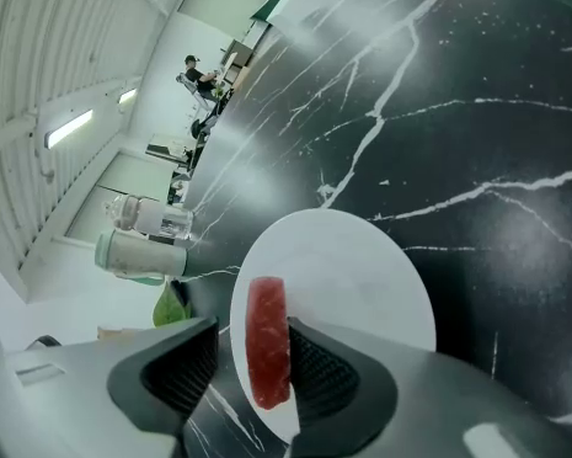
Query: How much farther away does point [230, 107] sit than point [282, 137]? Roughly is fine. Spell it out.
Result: Nineteen centimetres
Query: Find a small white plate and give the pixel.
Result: [358, 266]
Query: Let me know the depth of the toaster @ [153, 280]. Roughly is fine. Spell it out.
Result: Not in this picture
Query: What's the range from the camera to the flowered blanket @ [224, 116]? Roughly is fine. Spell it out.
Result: No flowered blanket visible
